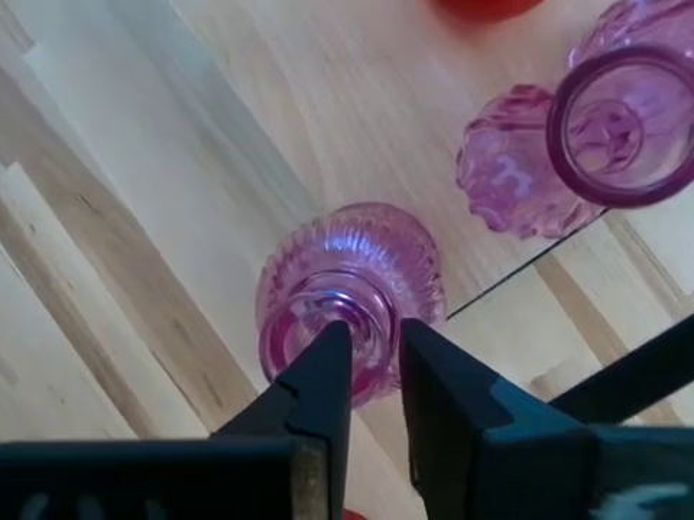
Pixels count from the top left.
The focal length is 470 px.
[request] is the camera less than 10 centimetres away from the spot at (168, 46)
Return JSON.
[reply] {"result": false}
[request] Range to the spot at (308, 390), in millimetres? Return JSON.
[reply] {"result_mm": 70}
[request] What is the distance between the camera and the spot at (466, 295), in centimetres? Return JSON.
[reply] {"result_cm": 22.7}
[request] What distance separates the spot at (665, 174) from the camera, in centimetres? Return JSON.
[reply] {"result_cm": 11.0}
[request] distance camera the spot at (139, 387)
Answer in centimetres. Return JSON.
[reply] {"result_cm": 29.9}
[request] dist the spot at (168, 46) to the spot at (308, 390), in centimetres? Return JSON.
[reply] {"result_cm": 27.0}
